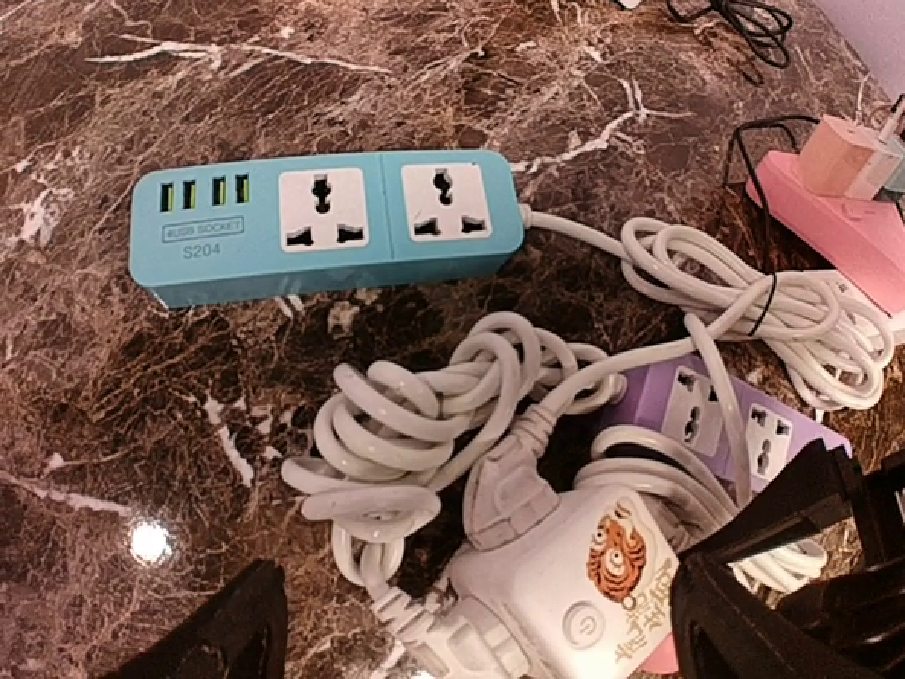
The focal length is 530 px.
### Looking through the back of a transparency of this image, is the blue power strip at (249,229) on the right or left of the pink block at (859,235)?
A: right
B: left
A

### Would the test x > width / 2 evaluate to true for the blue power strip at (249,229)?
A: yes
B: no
B

